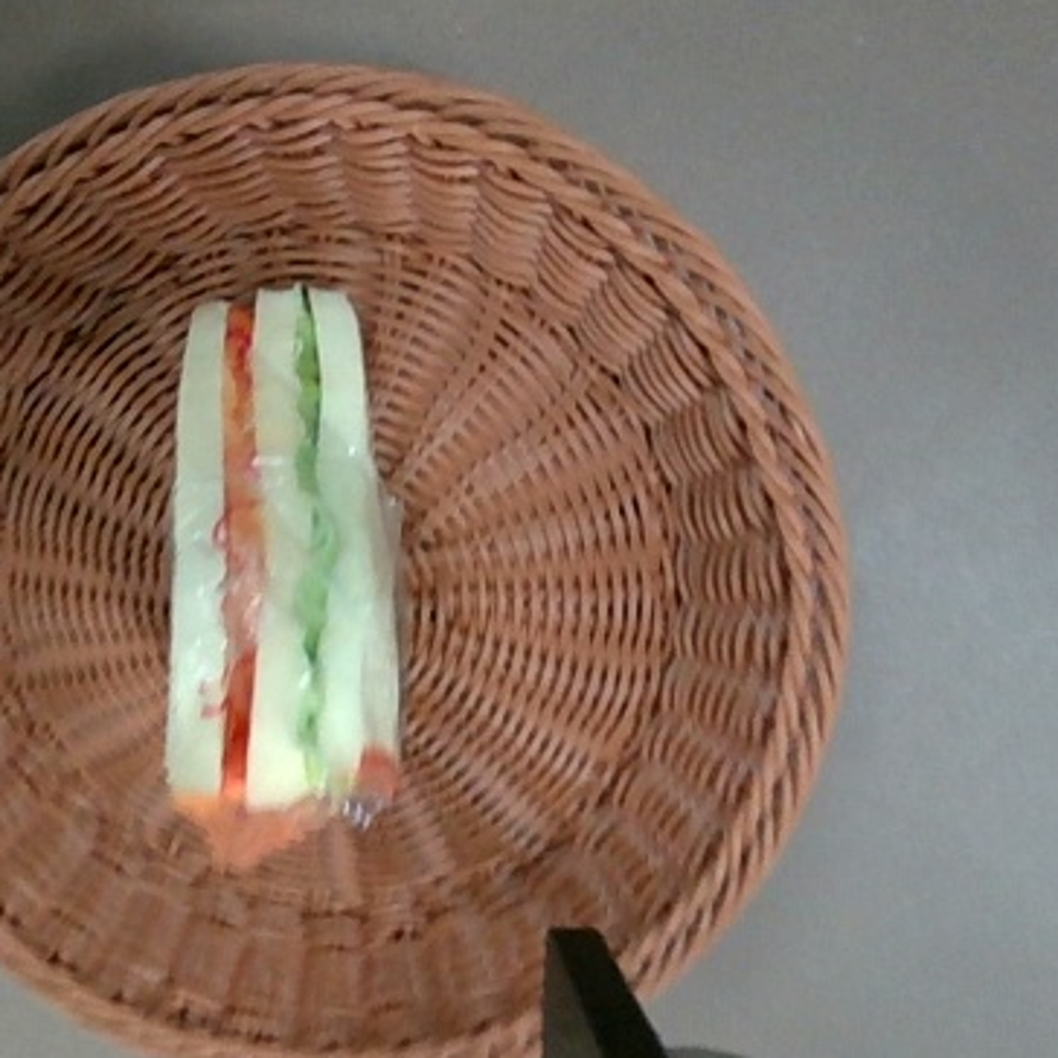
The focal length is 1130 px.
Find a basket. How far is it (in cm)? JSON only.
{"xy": [611, 582], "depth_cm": 33.7}
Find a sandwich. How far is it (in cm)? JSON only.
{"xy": [280, 553], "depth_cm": 26.2}
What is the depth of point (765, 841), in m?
0.304
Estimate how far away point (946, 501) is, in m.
0.335
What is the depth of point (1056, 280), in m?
0.319
